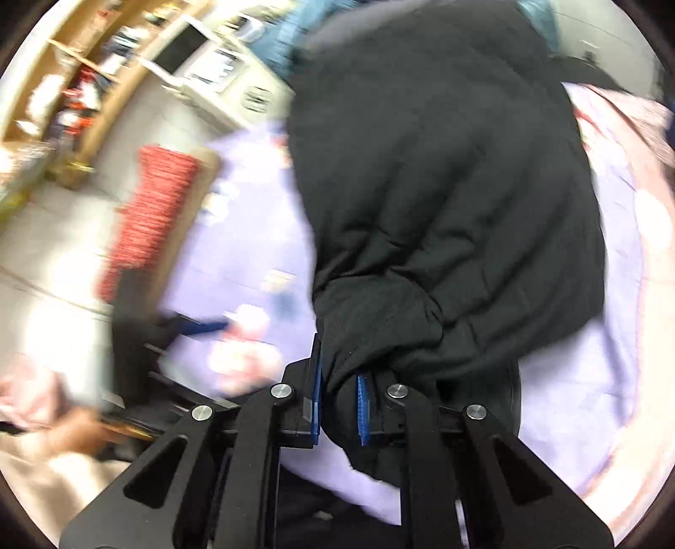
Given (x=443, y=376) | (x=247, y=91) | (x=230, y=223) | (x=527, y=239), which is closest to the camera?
(x=527, y=239)

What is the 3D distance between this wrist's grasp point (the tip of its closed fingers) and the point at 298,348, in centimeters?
23.3

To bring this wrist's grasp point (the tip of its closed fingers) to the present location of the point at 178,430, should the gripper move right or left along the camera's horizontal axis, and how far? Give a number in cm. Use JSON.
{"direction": "left", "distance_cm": 4.6}

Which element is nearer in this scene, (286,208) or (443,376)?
(443,376)

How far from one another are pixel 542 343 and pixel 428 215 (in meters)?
0.098

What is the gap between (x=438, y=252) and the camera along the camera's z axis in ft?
0.375

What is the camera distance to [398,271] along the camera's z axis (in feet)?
0.408

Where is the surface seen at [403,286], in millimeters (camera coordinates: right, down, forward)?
(32, 4, 124)

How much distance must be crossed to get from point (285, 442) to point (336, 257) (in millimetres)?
94

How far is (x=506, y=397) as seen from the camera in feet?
0.478

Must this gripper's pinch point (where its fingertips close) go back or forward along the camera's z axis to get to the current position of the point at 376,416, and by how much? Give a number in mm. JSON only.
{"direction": "back", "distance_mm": 57}

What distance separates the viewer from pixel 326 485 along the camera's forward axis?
0.256 metres

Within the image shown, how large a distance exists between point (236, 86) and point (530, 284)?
1.552 metres

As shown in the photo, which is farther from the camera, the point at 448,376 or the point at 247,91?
the point at 247,91

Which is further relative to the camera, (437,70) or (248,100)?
(248,100)

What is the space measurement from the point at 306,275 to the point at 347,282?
251mm

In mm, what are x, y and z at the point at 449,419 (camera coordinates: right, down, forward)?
(36, 44, 68)

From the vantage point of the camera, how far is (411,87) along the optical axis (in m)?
0.130

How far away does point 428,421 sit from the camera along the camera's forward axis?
0.064 metres

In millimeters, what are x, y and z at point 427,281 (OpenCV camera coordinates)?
(44, 2, 120)

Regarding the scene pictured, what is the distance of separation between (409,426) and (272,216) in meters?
0.466

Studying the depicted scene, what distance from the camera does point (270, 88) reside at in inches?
47.09

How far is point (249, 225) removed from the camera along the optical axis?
0.514 metres

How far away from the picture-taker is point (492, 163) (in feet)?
0.318

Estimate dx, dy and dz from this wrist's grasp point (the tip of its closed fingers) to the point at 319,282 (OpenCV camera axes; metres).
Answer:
(-0.010, -0.034, 0.015)

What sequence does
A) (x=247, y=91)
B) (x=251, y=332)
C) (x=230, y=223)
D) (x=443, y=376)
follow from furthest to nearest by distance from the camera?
(x=247, y=91)
(x=230, y=223)
(x=251, y=332)
(x=443, y=376)

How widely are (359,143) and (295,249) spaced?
0.987ft
